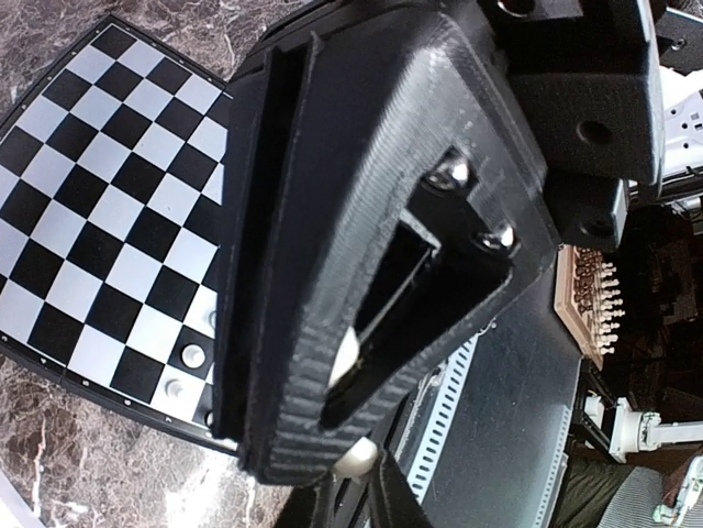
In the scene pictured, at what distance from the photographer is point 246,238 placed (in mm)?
67

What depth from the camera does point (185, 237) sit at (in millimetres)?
261

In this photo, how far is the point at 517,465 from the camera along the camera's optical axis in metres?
0.47

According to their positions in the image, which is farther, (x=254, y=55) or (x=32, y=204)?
(x=32, y=204)

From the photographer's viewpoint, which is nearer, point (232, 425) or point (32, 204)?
point (232, 425)

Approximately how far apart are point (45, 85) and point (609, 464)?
125.7 cm

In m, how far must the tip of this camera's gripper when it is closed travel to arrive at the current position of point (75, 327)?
0.21

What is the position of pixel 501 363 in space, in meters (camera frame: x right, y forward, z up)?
(0.221, 0.480, -0.136)

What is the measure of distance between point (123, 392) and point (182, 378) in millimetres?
44

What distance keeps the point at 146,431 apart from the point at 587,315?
748 millimetres

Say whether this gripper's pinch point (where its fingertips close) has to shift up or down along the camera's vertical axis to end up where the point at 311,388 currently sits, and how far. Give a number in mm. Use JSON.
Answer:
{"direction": "up", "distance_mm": 33}

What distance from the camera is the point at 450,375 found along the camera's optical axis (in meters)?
0.41

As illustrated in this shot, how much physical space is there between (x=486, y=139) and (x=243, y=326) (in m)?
0.05

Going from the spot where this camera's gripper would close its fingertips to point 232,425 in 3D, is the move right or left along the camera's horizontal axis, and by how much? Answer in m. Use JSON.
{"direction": "left", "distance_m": 0.025}

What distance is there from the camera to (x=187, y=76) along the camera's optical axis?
0.28 m

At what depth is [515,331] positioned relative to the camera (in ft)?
1.69

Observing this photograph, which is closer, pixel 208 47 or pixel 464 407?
pixel 208 47

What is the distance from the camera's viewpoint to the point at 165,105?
26.5cm

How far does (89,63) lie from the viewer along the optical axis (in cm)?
22.9

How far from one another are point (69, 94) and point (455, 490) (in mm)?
561

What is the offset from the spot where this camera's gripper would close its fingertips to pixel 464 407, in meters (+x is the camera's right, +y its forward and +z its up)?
(0.145, 0.327, -0.118)

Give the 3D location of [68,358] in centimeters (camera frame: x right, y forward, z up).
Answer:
(-17.9, 19.8, -6.0)

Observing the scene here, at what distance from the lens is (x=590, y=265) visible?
0.66 metres

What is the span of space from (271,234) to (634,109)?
64 millimetres

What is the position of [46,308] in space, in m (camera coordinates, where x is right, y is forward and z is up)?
(-0.194, 0.194, -0.028)

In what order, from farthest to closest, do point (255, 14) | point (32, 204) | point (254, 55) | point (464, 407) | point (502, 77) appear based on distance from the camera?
point (464, 407)
point (255, 14)
point (32, 204)
point (254, 55)
point (502, 77)

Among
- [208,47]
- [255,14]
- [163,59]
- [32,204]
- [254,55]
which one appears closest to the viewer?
[254,55]
